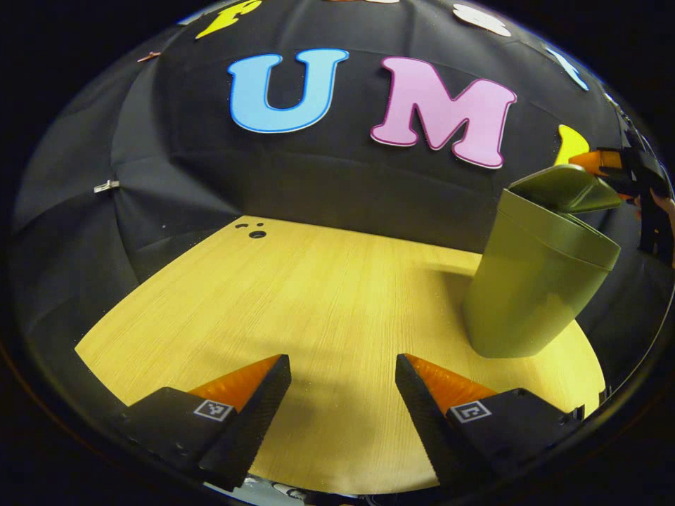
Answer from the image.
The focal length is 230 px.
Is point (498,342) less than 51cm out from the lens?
yep
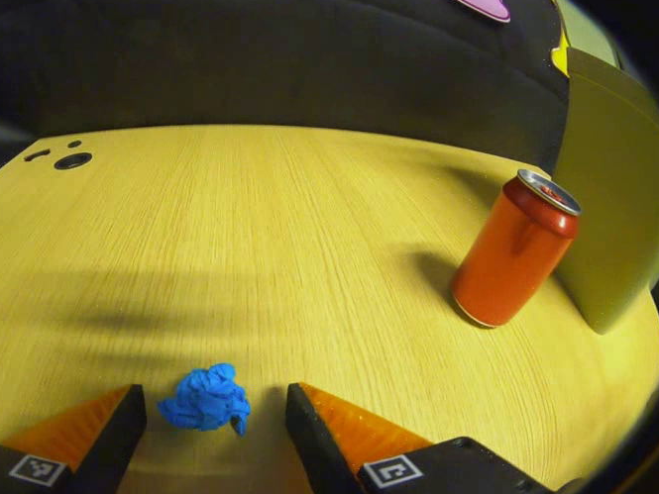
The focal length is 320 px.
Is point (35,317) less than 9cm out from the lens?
nope
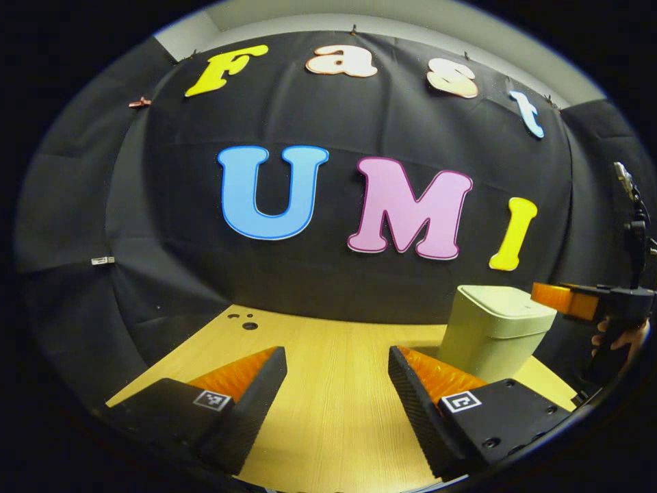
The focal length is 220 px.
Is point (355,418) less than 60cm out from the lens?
yep
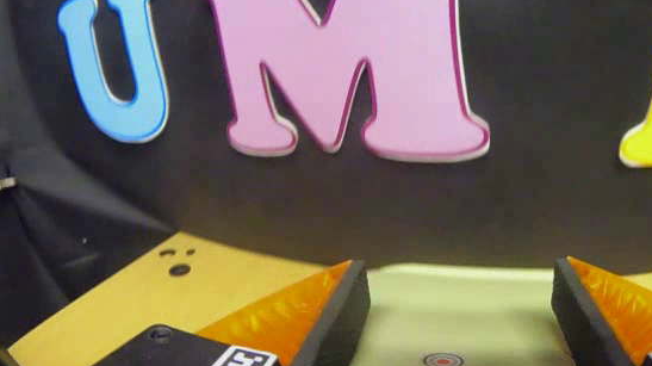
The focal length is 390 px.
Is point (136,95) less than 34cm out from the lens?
nope
